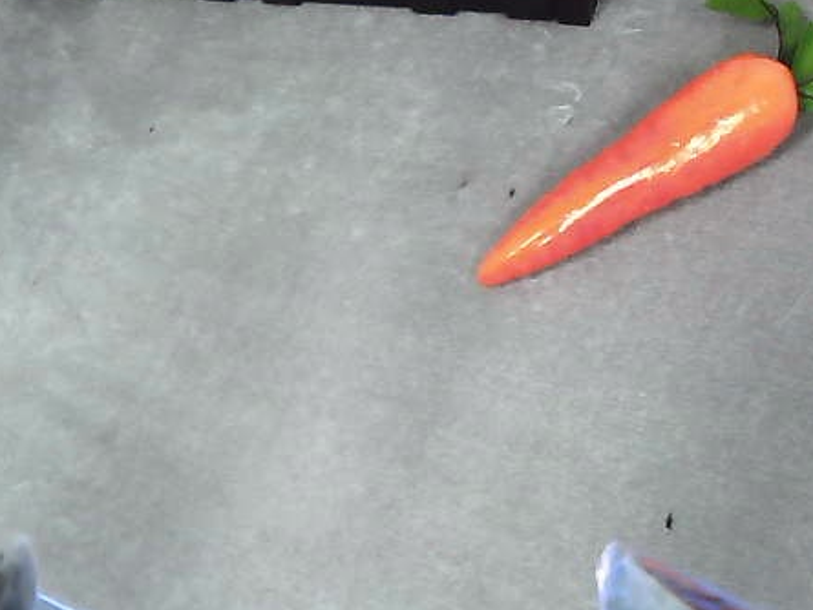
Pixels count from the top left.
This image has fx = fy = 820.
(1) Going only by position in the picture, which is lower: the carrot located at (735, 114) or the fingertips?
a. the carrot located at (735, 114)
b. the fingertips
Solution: b. the fingertips
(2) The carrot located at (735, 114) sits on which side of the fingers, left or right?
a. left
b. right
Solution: b. right
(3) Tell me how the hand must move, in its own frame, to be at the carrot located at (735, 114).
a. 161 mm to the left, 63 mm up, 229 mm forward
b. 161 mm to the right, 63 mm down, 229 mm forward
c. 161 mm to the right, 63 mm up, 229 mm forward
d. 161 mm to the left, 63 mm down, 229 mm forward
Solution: c. 161 mm to the right, 63 mm up, 229 mm forward
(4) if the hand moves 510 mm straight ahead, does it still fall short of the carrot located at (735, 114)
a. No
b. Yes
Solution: a. No
